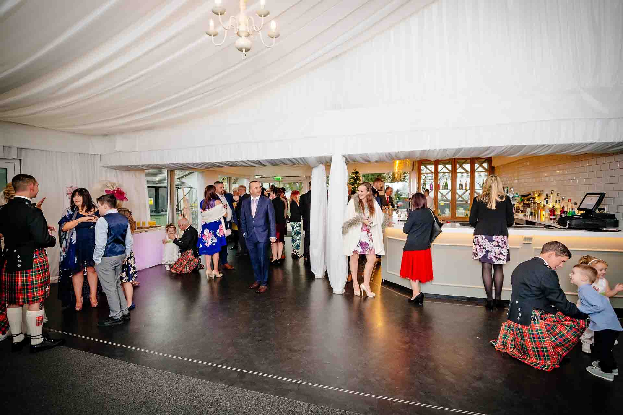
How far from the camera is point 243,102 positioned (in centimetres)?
539

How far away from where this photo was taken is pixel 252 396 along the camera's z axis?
2.48m

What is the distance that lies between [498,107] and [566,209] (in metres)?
2.73

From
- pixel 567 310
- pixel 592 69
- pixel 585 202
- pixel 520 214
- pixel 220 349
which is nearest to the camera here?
pixel 567 310

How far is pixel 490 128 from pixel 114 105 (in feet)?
17.3

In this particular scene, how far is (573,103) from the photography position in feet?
12.6

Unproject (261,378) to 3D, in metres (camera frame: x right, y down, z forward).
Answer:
(-0.44, 1.52, 2.72)

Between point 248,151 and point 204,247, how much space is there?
2066 millimetres

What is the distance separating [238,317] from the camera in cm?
406

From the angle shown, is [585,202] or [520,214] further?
[520,214]

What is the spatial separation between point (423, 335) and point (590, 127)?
3.31 meters

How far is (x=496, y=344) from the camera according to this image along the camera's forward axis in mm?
3174

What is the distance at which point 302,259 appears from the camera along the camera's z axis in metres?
7.50

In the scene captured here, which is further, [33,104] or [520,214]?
[520,214]

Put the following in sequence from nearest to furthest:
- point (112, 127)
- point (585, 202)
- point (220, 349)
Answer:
1. point (220, 349)
2. point (585, 202)
3. point (112, 127)

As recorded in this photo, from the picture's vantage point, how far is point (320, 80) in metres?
5.02

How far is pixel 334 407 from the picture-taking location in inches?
92.7

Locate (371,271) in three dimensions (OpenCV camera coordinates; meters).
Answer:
(0.92, 1.00, 4.72)

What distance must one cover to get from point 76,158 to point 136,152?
1.23 meters

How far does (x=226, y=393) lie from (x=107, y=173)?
6.03 m

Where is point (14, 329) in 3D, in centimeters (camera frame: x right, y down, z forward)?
(-309, 127, 318)

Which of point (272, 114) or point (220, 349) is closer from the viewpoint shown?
point (220, 349)

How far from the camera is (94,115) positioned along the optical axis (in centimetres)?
486
